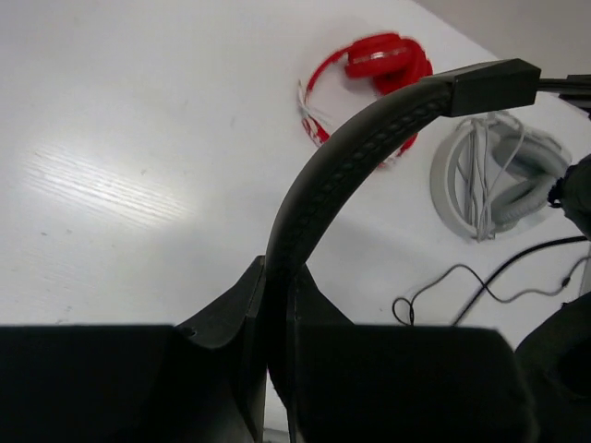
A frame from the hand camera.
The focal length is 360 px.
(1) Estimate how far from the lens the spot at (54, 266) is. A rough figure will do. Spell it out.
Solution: forty-two centimetres
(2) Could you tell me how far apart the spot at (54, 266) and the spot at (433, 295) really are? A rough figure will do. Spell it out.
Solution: fifty-four centimetres
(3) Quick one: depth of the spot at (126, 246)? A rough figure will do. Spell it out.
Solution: forty-four centimetres
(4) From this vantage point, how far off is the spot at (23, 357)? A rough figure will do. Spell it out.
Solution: three centimetres
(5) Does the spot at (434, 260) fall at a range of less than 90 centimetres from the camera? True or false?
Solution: true
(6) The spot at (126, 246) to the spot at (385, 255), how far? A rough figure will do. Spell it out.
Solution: thirty-seven centimetres
